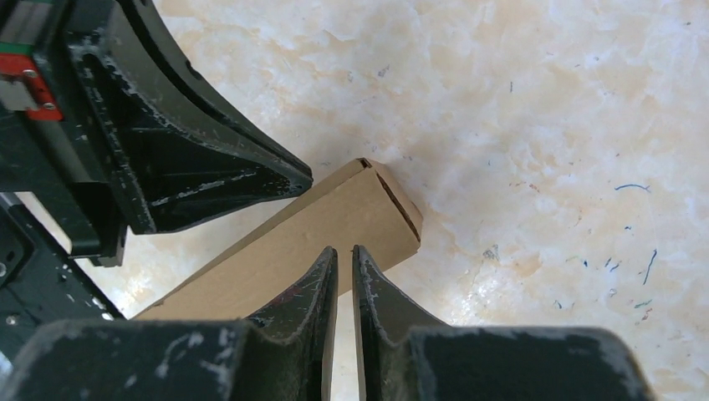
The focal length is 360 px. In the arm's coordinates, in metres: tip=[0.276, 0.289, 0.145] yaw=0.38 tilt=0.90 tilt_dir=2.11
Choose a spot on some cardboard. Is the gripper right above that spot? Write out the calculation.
Cardboard: pixel (355, 210)
Where the gripper would land: (356, 246)
Gap right in the picture ≈ -0.001 m
Gap up in the picture ≈ 0.017 m
Picture right, in the arm's axes = (cos(yaw), sin(yaw)) = (cos(0.38), sin(0.38)) = (0.929, 0.371)
Picture up, in the arm's axes = (-sin(yaw), cos(yaw)) = (-0.371, 0.929)
Move = gap right * picture right + gap up * picture up = -0.001 * (0.929, 0.371) + 0.017 * (-0.371, 0.929) = (-0.007, 0.015) m
Target = tip + move = (0.276, 0.289) + (-0.007, 0.015) = (0.269, 0.304) m
Distance to move = sqrt((-0.007)^2 + 0.015^2) = 0.017 m
Lined up (within 0.02 m)? 0.017 < 0.02, so yes
